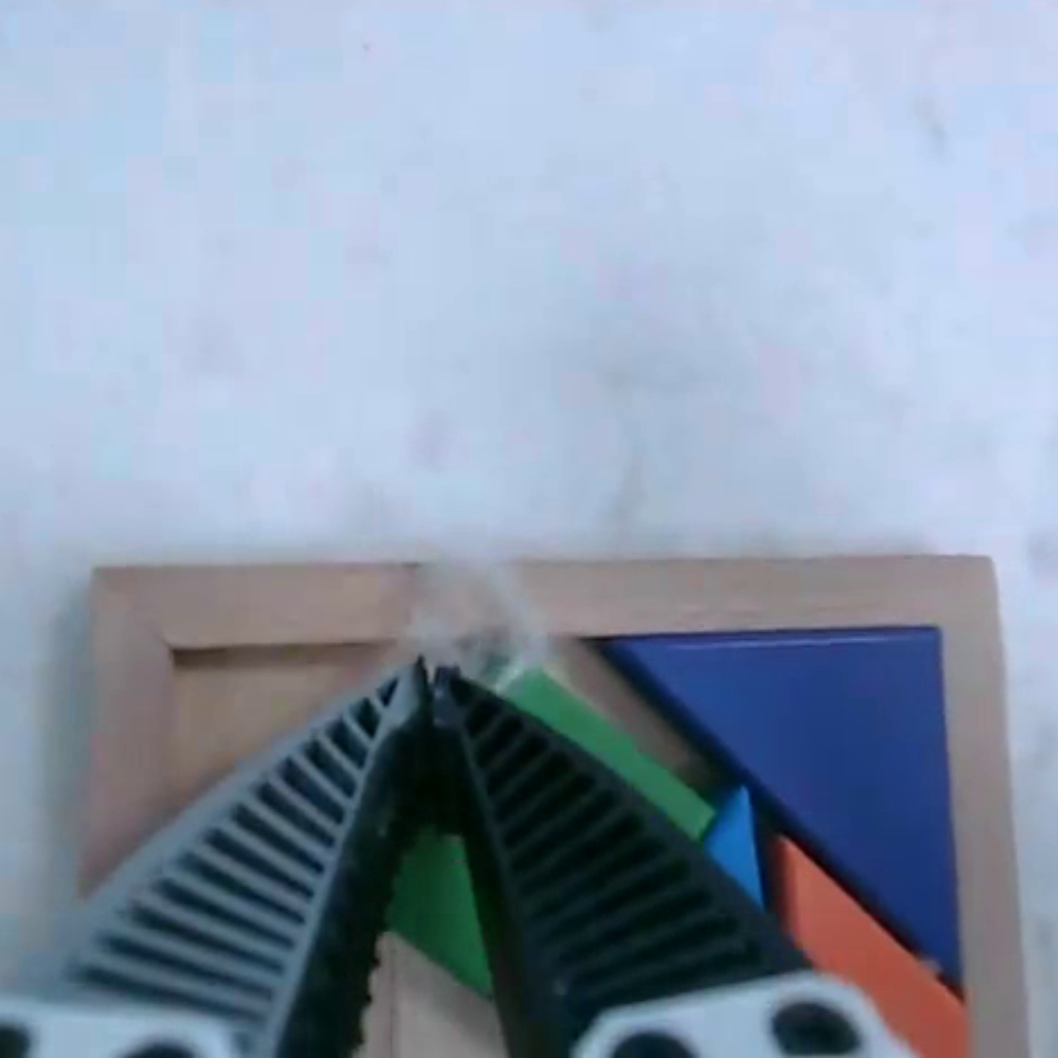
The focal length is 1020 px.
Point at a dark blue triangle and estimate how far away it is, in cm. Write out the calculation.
Location: (815, 732)
Endpoints: (775, 818), (941, 649)
Size in the image = sqrt((941 - 775)^2 + (818 - 649)^2) = 237 px
Actual size ≈ 3.0 cm
Distance = focal length * actual size / size in the image = 1020 * 3.0 / 237 = 12.9 cm
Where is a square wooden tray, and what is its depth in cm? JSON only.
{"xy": [556, 592], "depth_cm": 12.1}
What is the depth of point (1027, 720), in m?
0.137
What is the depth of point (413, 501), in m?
0.124
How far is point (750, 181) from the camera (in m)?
0.133
